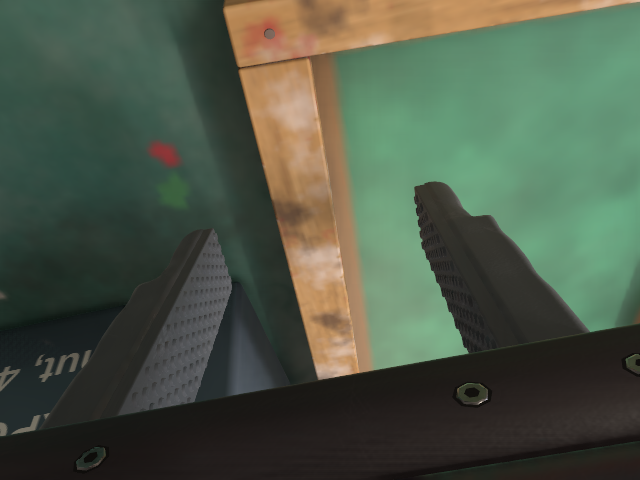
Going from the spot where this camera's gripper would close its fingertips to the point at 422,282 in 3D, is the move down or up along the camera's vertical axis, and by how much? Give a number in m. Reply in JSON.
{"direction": "down", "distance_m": 0.023}

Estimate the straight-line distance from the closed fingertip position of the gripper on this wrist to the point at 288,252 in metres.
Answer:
0.034

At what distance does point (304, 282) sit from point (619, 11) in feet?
0.512

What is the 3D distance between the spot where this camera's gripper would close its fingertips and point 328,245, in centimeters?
3.1

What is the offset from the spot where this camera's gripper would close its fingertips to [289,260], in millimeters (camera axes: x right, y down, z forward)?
(-12, 9, 35)

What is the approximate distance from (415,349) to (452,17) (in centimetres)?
20.9

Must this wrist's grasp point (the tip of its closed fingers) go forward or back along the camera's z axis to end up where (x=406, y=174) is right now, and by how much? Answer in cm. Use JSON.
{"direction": "forward", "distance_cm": 4.7}

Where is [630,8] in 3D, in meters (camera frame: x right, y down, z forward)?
(0.110, -0.082, 0.190)

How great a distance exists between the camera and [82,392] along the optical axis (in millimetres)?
105

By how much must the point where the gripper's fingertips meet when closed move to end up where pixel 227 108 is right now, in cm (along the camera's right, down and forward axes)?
(-3.6, -5.0, 2.2)

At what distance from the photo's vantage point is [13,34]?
183 mm

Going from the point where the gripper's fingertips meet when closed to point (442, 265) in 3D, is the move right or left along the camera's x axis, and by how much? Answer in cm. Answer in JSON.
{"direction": "right", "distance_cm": 3.2}

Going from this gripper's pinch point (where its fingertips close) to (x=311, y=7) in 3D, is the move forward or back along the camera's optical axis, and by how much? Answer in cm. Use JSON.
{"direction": "back", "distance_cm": 3.2}

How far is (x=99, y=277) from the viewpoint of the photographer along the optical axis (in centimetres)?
26.4

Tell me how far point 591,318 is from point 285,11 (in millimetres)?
255

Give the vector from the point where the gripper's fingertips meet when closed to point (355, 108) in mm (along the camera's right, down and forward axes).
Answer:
(14, -51, 23)

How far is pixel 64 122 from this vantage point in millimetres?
207

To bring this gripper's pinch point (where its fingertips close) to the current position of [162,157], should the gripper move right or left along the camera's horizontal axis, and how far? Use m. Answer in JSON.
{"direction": "left", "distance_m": 0.065}

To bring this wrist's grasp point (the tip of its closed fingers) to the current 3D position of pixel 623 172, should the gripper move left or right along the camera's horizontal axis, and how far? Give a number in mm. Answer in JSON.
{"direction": "right", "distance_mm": 136}

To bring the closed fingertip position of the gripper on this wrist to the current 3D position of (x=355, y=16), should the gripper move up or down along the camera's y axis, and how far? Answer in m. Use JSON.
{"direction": "up", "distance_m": 0.065}
